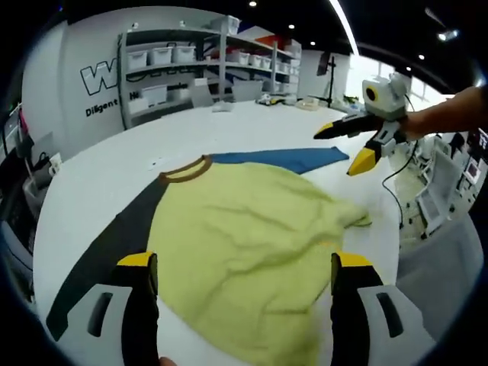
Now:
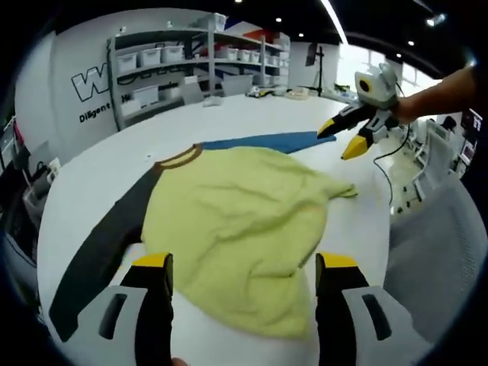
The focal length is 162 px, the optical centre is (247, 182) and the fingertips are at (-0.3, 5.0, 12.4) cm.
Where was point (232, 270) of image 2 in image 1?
[245, 306]
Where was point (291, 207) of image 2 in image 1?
[307, 239]
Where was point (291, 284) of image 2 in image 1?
[306, 320]
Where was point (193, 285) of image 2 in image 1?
[204, 319]
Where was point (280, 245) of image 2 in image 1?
[295, 280]
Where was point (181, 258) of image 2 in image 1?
[190, 289]
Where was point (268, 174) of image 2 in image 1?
[282, 197]
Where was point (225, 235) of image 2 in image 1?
[237, 268]
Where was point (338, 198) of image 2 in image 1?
[352, 227]
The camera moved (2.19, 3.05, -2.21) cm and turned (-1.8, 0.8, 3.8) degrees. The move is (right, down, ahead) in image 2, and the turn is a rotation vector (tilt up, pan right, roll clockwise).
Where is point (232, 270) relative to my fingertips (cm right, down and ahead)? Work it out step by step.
Same point in image 1: (245, 306)
Lens distortion: too large to triangulate
Estimated depth ≈ 16.8 cm
Right of the camera ≈ -1.7 cm
Down from the camera ≈ 10.1 cm
From the fingertips = (right, down, depth) - fingertips = (-1.7, 10.1, 16.8) - (-0.3, 5.0, 12.4) = (-1.4, 5.1, 4.4) cm
Between the fingers? no
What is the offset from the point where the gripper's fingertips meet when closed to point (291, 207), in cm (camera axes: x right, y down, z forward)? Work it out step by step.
Same point in image 1: (307, 239)
Lens distortion: too large to triangulate
Estimated depth ≈ 23.9 cm
Right of the camera ≈ 6.8 cm
Down from the camera ≈ 3.7 cm
From the fingertips = (right, down, depth) - fingertips = (6.8, 3.7, 23.9) - (-0.3, 5.0, 12.4) = (7.1, -1.3, 11.5) cm
Between the fingers? no
